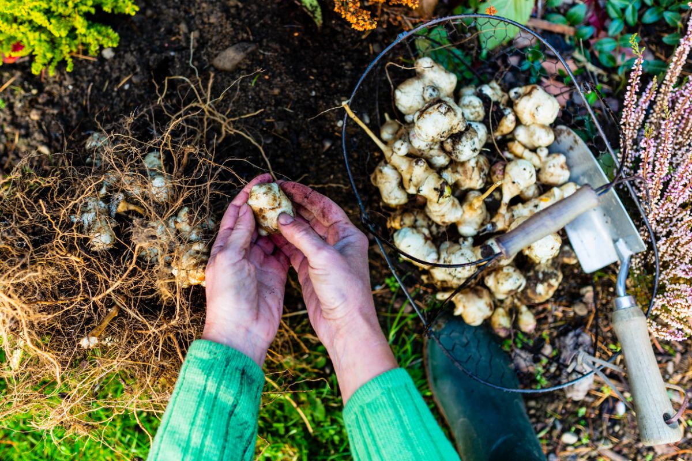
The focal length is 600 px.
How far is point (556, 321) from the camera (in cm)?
70.5
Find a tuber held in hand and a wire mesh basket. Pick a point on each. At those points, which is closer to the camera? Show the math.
Tuber held in hand: at (269, 206), depth ≈ 52.4 cm
Wire mesh basket: at (481, 66), depth ≈ 70.0 cm
Comparison: 52.4 < 70.0
Closer to the camera: tuber held in hand
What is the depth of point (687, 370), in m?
0.700
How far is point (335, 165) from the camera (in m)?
0.664
